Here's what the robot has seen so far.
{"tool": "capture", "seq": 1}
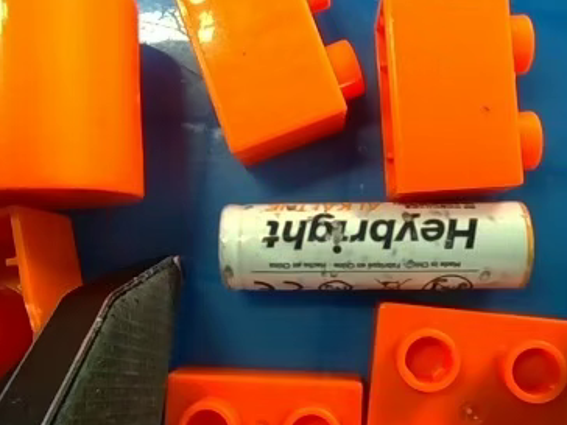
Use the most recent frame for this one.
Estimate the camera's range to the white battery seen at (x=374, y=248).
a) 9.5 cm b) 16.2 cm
a
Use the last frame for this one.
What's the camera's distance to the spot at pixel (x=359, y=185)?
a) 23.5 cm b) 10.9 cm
b
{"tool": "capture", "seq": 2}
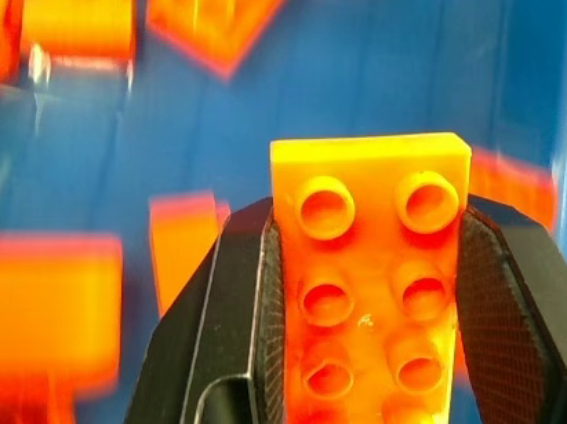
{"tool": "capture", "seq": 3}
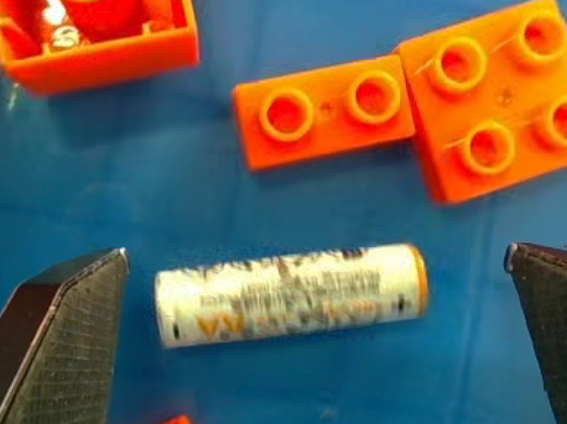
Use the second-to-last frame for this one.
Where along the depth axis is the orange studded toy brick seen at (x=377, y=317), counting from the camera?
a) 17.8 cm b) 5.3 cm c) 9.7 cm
c
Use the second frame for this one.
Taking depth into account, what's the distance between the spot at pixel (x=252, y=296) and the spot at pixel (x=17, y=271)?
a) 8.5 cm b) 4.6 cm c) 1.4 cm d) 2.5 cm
a
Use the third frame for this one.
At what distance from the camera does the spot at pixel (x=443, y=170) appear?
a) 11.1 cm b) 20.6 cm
a
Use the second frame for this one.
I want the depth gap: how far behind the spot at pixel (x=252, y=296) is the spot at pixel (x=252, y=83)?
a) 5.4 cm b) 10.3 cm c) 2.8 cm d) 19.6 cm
b
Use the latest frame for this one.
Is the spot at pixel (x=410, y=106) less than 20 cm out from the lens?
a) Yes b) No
a
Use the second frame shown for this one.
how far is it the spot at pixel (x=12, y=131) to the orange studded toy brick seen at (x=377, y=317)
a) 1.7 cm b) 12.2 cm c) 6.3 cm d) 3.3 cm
b
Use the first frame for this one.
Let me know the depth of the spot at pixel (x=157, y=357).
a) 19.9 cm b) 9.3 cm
b
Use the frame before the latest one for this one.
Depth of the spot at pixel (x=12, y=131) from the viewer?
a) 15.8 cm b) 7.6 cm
a
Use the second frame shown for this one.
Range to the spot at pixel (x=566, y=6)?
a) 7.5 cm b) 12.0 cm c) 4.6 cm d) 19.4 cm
d
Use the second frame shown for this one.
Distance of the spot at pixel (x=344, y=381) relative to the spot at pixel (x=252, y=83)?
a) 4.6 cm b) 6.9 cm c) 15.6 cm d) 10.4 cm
d
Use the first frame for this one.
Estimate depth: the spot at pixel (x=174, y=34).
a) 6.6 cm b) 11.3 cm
b
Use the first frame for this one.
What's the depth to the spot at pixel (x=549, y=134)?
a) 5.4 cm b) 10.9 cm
b
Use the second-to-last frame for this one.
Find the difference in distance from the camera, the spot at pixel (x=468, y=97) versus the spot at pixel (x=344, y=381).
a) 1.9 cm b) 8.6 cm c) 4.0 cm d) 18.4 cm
b
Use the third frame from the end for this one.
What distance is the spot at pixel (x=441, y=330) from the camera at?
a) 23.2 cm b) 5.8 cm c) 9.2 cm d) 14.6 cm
c
